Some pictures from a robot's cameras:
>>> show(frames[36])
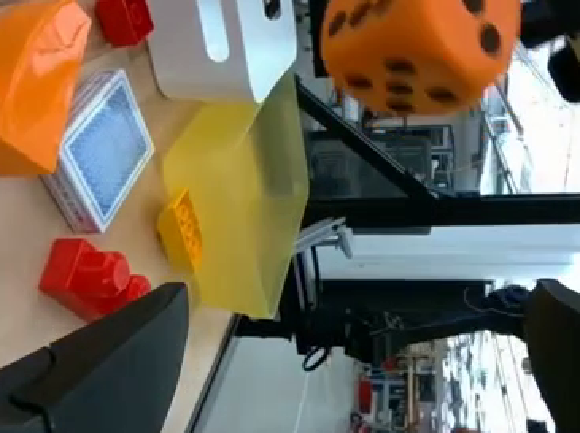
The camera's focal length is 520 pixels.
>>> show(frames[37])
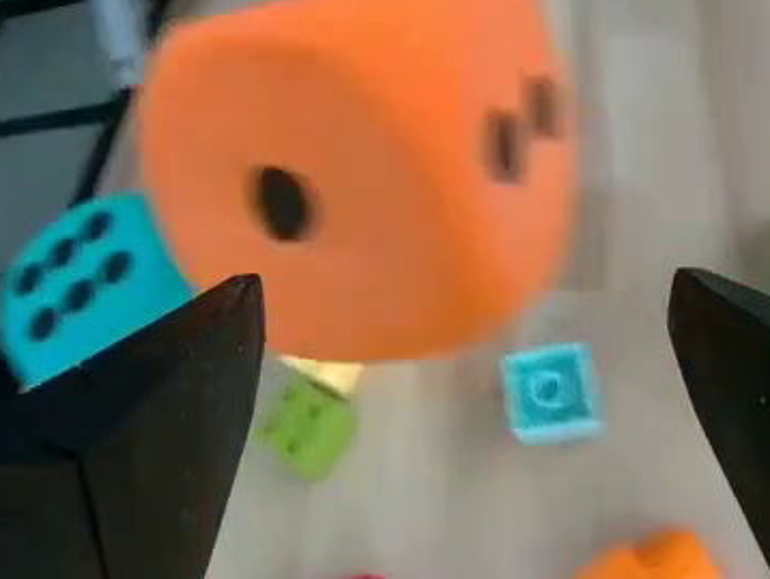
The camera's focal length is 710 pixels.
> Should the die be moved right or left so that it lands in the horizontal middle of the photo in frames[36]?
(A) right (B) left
B
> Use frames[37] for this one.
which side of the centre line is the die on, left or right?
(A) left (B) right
A
